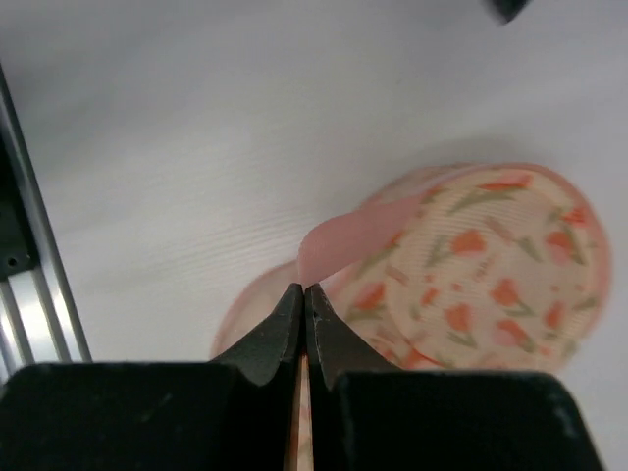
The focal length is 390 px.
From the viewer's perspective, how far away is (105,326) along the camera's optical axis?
12.49 inches

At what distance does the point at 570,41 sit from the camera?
30.2 centimetres

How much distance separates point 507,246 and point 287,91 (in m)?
0.20

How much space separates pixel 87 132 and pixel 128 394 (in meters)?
0.35

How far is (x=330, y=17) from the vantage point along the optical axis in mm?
308

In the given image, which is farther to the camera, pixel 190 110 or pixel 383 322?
pixel 190 110

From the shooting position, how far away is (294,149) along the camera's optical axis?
31.0cm

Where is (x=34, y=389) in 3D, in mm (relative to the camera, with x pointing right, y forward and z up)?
(-24, 33, -13)

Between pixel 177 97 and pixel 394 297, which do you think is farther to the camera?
pixel 177 97

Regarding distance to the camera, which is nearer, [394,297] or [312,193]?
[394,297]

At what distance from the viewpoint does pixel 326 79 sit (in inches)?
12.14

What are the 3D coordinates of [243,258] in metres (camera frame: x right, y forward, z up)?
(-0.057, 0.312, -0.016)

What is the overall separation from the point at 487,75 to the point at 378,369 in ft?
1.00

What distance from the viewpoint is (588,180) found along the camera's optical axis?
302 millimetres

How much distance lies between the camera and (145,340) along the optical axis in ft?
1.04

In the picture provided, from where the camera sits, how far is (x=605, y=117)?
30.2 centimetres

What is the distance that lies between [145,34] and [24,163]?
0.483ft

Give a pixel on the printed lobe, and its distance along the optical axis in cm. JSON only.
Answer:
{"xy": [481, 285], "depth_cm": 26.7}
